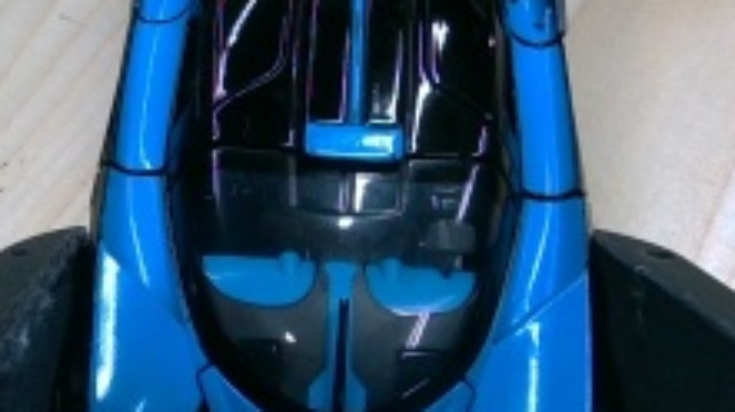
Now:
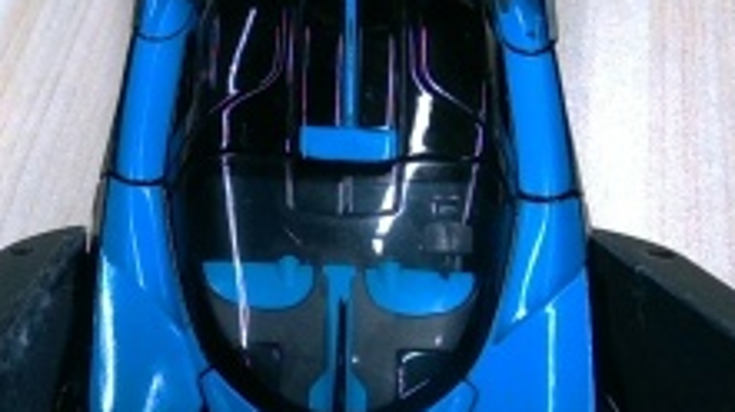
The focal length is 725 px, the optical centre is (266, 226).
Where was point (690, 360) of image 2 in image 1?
on the gripper
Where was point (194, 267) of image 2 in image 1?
moved
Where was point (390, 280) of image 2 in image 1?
moved
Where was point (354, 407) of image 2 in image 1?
moved
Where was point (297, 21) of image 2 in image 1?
moved
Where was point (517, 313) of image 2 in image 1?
moved
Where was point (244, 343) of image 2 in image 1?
moved
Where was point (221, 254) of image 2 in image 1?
moved
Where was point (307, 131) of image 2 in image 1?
moved
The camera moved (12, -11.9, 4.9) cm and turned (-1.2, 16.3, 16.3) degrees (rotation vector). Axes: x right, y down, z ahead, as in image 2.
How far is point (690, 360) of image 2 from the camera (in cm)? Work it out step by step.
In image 1: it moves with the camera, so can't triangulate
Depth by eye ≈ 7.0 cm
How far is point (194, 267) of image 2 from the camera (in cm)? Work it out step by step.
In image 1: it moved, so can't triangulate
Depth by eye ≈ 8.0 cm
